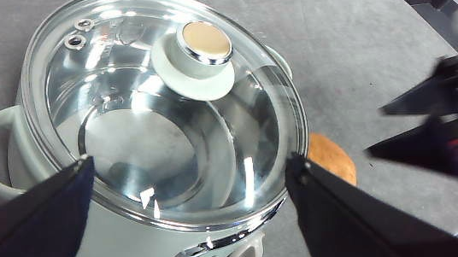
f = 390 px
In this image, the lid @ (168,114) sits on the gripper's left.
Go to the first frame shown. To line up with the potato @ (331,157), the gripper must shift right.
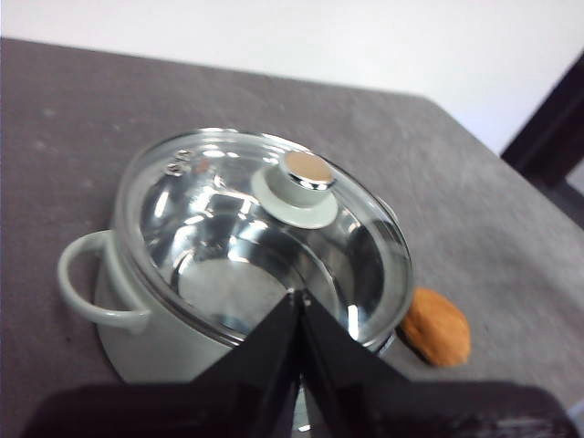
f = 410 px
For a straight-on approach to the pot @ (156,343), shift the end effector 90 mm left and 94 mm down.
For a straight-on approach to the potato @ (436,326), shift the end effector 145 mm right and 187 mm down.
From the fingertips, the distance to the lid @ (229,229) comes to 296 mm.
